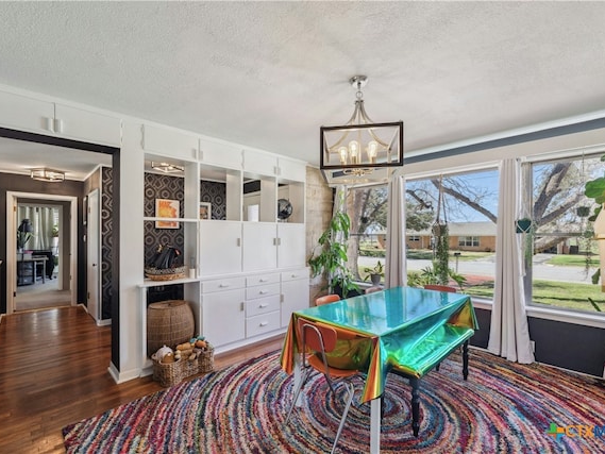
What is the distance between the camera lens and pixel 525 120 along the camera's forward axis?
9.72ft

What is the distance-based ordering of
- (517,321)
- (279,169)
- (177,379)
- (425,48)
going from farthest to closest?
(279,169) → (517,321) → (177,379) → (425,48)

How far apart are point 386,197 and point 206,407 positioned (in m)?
3.66

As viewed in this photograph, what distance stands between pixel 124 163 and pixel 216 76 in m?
1.40

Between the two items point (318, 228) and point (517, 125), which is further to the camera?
point (318, 228)

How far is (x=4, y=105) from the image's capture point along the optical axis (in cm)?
221

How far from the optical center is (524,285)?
133 inches

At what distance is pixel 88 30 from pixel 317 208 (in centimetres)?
363

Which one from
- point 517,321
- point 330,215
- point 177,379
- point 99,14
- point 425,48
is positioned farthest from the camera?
point 330,215

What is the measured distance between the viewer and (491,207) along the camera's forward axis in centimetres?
364

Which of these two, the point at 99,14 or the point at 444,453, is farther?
the point at 444,453

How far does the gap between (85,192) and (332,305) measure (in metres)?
5.31

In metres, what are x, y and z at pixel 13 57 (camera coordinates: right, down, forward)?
(-1.86, -1.08, 1.83)

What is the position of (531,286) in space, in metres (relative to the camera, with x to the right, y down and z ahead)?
(2.58, 0.67, 3.35)

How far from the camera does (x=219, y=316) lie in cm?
342

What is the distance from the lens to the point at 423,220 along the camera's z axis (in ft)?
13.7

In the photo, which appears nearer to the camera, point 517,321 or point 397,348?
point 397,348

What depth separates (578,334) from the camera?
298 cm

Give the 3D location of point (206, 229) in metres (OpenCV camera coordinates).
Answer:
(-1.12, 0.02, 3.39)

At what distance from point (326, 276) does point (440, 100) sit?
10.6 feet

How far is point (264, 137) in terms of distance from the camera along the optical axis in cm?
344

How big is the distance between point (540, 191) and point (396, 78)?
2.42m

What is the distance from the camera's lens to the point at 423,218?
417 cm
